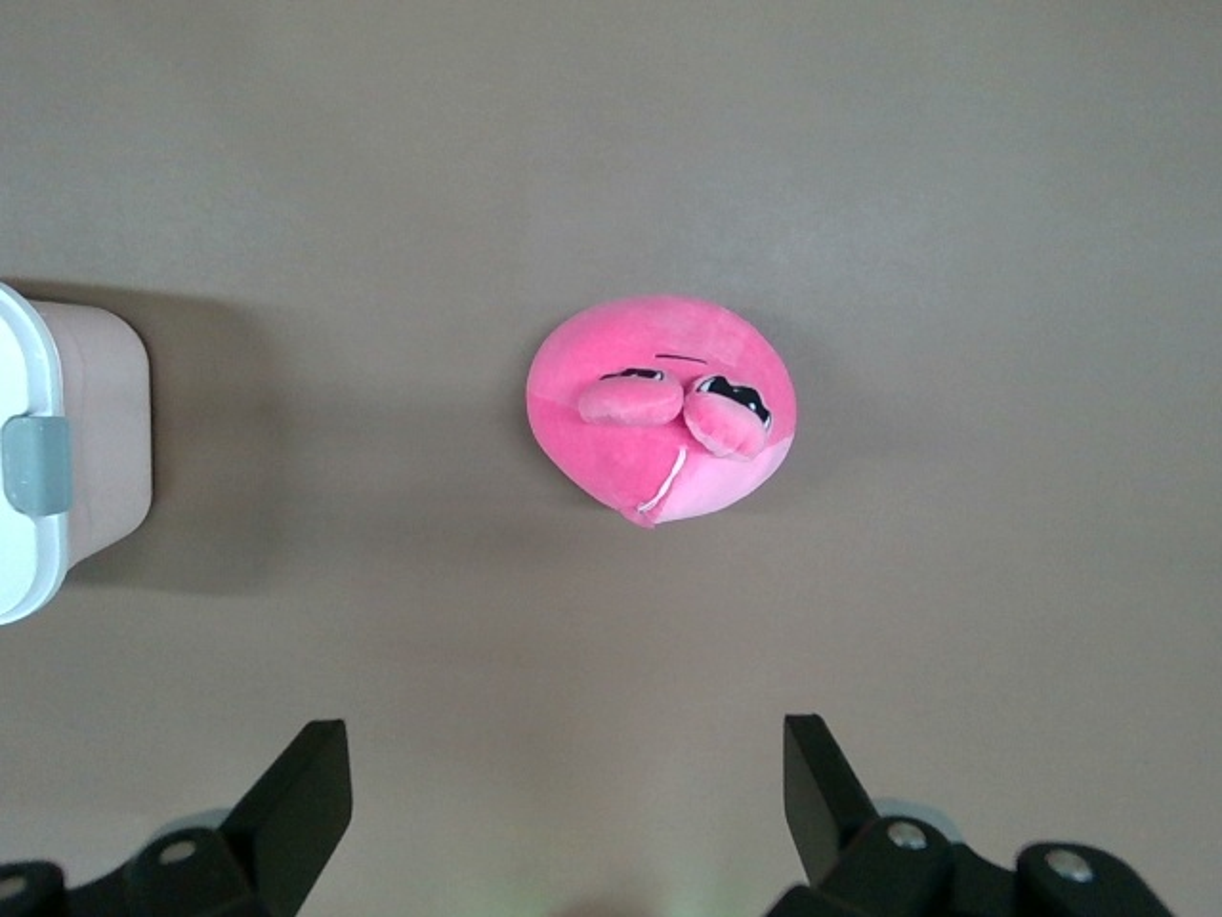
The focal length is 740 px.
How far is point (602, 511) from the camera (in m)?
0.62
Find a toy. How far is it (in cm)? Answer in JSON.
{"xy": [663, 405], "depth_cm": 42.0}
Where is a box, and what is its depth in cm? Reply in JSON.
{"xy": [67, 461], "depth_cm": 48.9}
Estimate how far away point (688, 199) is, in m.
0.57
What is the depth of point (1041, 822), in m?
0.66
